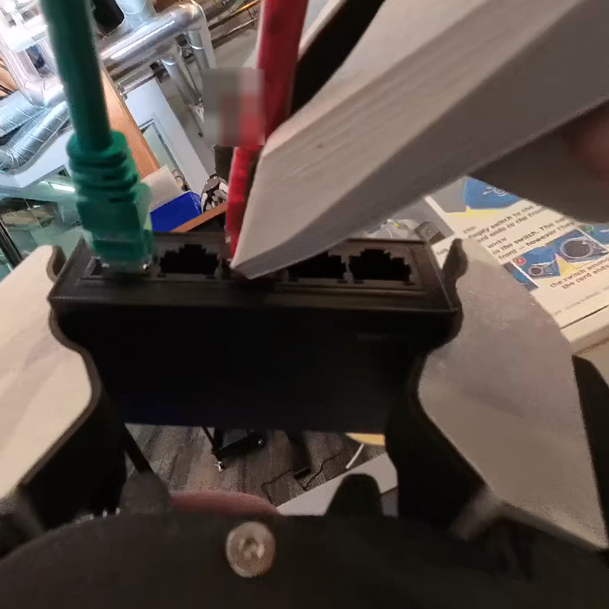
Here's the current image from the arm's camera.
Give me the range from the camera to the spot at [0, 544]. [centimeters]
The spot at [0, 544] sits 5.3 centimeters from the camera.
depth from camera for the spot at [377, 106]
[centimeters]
The depth of the spot at [377, 106] is 4.9 centimeters.
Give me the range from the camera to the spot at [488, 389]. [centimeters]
Relative to the camera, the spot at [488, 389] sits at a depth of 8.0 centimeters.
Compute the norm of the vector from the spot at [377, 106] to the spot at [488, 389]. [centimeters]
The segment joining the spot at [377, 106] and the spot at [488, 389] has a length of 5.5 centimeters.
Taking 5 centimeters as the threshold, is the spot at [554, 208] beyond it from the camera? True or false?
True.
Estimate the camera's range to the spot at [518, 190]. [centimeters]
The estimated depth of the spot at [518, 190] from the camera is 6.5 centimeters.
